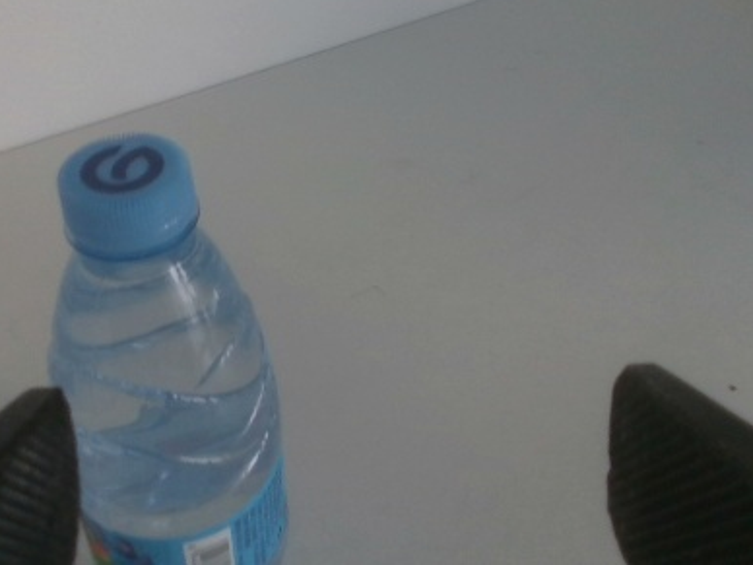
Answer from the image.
Input: I need to line up with the bottle at (218, 498). How far sideways, in cm? No need to be exact. Digits only. Positive means left.
Output: +3
Input: What's the along-axis gap between the gripper tips and the bottle at (218, 498), in cm? No need to be exact. Digits only.
Output: 11
Input: To aim straight at the bottle at (218, 498), how far up or down in the tool frame should the gripper travel, in cm? No need to be exact. Digits only. Use signs: + is down.
Output: +10
